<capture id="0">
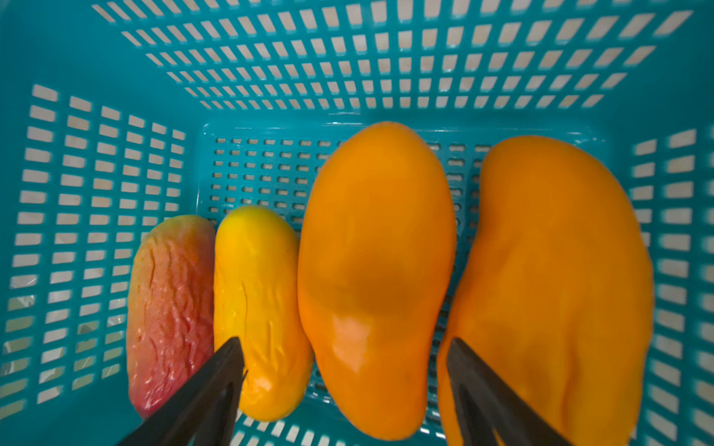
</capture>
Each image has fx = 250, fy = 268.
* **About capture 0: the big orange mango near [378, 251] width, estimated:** 7.1 cm
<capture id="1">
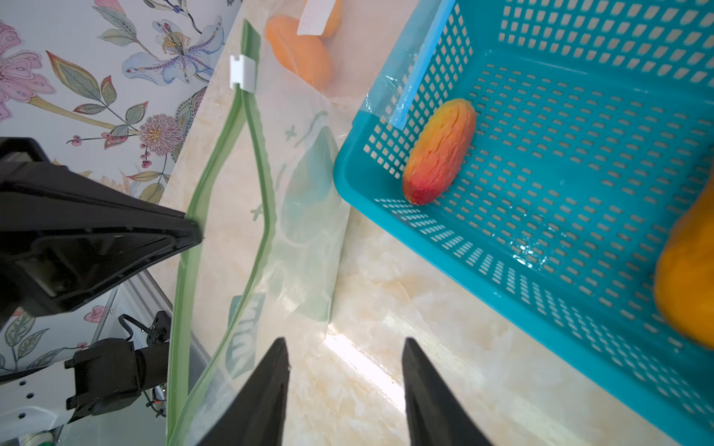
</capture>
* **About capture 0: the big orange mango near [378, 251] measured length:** 13.4 cm
